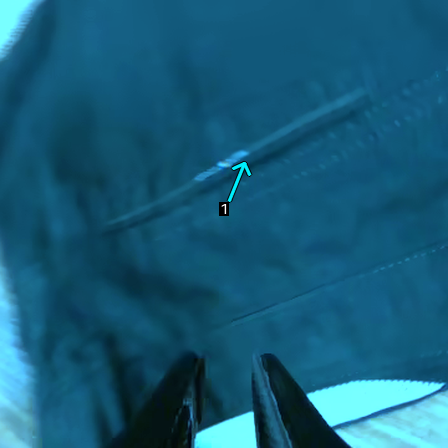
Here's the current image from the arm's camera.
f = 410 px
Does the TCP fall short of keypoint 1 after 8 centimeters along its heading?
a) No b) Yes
b)
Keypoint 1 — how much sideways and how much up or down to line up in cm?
Right by 0.7 centimeters / up by 1.9 centimeters
